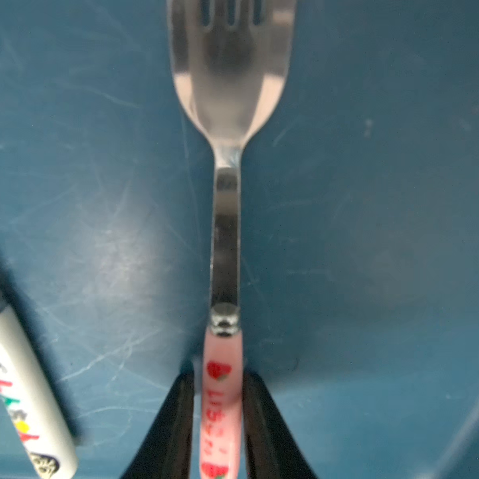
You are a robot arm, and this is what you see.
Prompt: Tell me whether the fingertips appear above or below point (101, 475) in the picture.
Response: In the picture, the fingertips are above point (101, 475).

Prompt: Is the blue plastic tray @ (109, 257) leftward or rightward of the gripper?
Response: Left, judging by the image.

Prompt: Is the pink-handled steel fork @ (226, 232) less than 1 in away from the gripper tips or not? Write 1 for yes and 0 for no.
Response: 0

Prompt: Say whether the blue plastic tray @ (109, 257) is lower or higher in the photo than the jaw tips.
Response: The blue plastic tray @ (109, 257) is higher in the photo.

